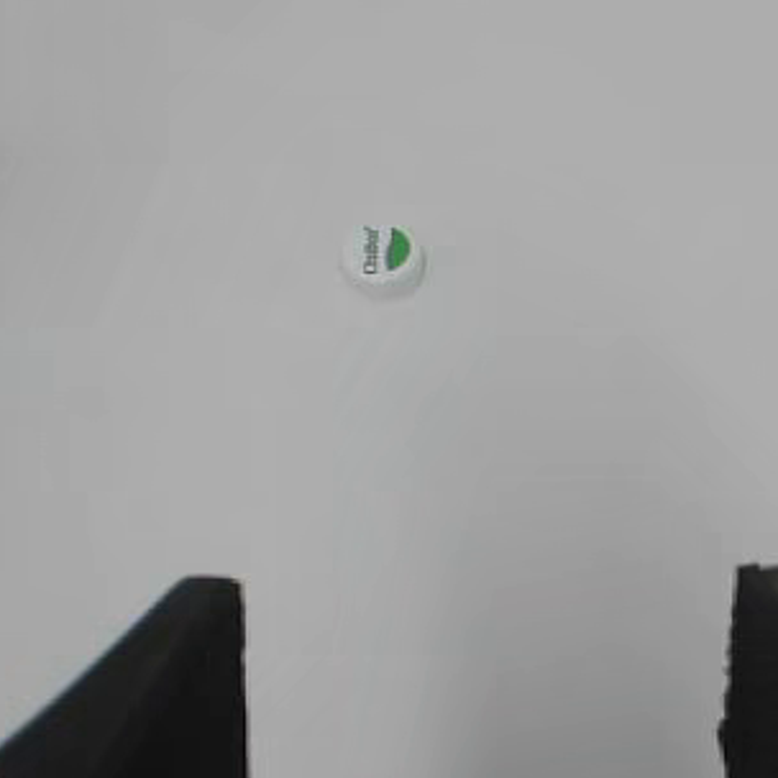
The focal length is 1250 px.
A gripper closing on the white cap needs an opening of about 3.0 centimetres.
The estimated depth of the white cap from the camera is 47.1 centimetres.
